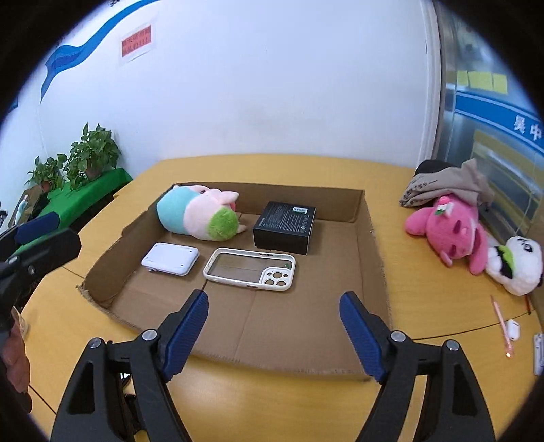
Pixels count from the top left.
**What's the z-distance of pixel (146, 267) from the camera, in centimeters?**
It's roughly 35.5 centimeters from the lens.

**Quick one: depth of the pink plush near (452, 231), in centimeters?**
Estimated at 29.8 centimeters.

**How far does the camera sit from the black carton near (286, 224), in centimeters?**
The black carton near (286, 224) sits about 37.1 centimeters away.

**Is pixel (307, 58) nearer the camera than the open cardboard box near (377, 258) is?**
No.

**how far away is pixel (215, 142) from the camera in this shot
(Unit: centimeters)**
Around 89.0 centimeters.

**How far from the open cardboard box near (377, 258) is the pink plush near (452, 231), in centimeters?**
It's about 21.8 centimeters.

